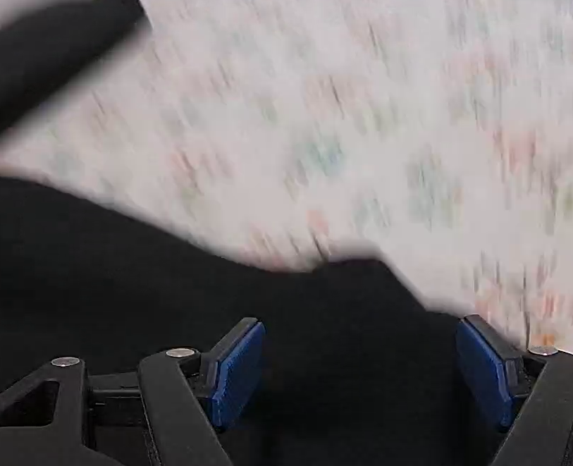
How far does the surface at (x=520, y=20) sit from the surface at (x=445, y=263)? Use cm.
26.5 cm.
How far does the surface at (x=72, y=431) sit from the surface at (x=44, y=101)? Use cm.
46.5 cm.
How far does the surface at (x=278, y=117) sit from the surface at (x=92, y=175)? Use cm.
14.5 cm.
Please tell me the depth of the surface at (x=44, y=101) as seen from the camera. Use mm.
458 mm.
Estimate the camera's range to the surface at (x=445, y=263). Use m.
0.233 m.
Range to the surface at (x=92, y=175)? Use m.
0.371 m.
